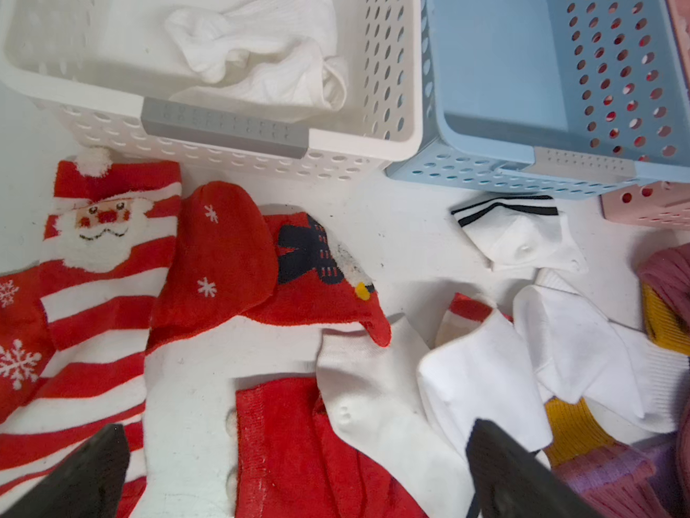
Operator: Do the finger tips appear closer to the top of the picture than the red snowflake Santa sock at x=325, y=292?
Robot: no
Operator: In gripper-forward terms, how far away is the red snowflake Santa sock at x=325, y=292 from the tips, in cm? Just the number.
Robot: 11
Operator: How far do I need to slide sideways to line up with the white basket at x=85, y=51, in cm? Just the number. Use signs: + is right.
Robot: -14
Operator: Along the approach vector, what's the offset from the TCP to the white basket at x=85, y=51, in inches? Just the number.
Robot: 8
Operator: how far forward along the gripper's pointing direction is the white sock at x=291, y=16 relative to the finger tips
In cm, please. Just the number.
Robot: 23
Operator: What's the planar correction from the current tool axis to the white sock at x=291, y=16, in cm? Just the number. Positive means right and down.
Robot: -1, -11
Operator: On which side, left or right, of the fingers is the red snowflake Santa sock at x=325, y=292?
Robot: right
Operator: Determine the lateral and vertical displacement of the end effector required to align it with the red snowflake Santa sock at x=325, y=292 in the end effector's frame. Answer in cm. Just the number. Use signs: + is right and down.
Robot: 2, 3
